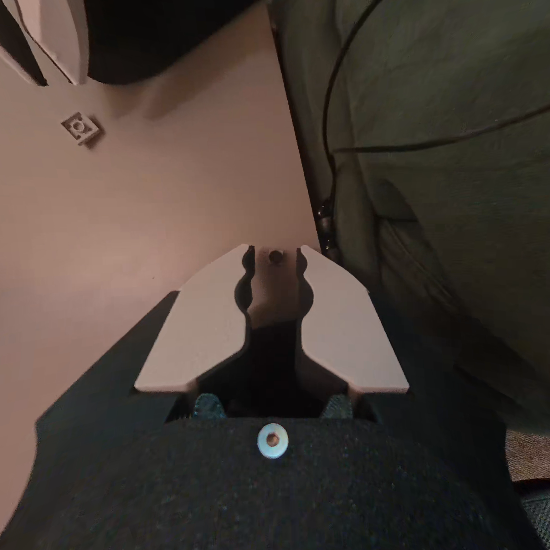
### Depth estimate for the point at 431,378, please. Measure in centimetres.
6.6 cm from the camera.

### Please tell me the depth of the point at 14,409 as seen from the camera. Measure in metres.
Somewhere near 0.163 m.

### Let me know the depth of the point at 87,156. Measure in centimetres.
I'd say 16.0 cm.

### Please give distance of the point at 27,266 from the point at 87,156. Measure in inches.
~3.2 in

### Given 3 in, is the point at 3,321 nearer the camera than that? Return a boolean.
False

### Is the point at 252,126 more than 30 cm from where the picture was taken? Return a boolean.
False

